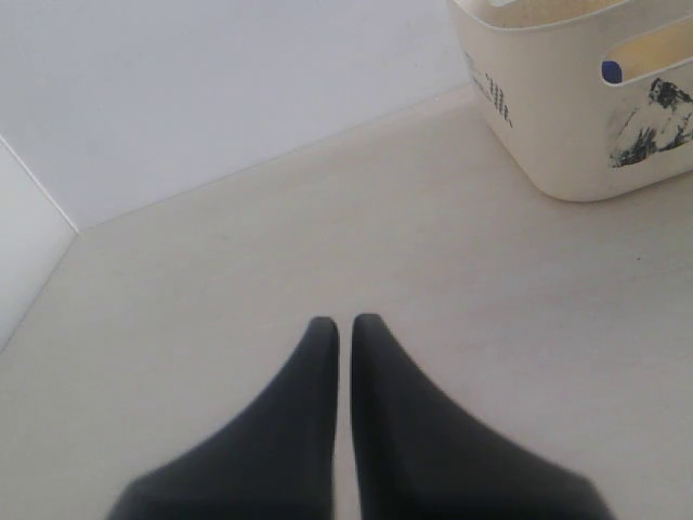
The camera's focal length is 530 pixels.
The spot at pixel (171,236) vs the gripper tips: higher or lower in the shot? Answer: higher
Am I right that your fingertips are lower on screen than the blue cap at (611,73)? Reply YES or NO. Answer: YES
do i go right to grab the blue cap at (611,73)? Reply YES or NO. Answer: YES
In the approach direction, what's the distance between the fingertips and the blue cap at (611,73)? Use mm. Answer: 273 millimeters
